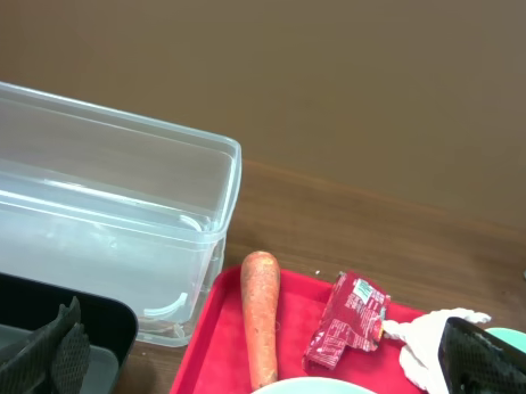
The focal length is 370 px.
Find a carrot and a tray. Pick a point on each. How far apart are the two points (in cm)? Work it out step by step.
Carrot: pixel (261, 271), depth: about 32.2 cm
Tray: pixel (211, 386), depth: about 26.0 cm
Gap in the image plane: about 7.9 cm
Depth gap = 32.2 - 26.0 = 6.2 cm
Straight-line distance = sqrt(gap in the image plane^2 + depth gap^2) = sqrt(7.9^2 + 6.2^2) = 10.0 cm
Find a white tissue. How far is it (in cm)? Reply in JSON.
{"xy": [420, 334], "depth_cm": 31.5}
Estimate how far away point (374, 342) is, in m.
0.307
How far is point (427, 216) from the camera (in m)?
0.609
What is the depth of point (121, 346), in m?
0.258
